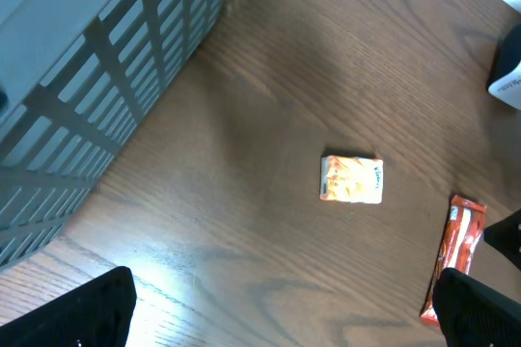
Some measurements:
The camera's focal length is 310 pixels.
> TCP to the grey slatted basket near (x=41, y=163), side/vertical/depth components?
Left 13.6 cm, up 0.1 cm and forward 8.9 cm
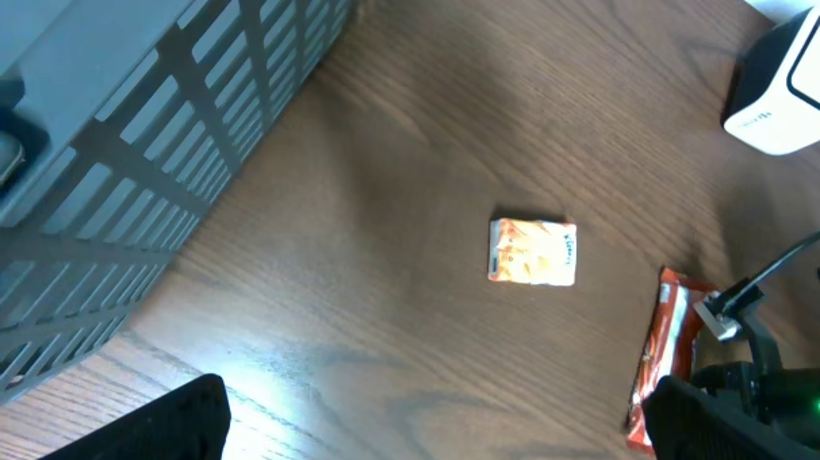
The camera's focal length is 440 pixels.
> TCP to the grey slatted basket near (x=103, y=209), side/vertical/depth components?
Left 12.9 cm, up 1.0 cm and forward 8.8 cm
